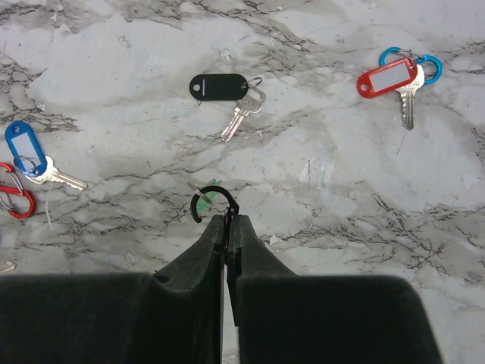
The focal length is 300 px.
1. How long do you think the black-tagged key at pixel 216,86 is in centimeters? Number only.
5
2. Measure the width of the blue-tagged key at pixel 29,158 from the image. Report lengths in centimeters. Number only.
2
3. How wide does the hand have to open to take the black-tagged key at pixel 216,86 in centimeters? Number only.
2
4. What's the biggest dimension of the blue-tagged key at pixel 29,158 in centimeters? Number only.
5
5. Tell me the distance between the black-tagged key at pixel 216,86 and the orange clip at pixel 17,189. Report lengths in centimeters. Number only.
19
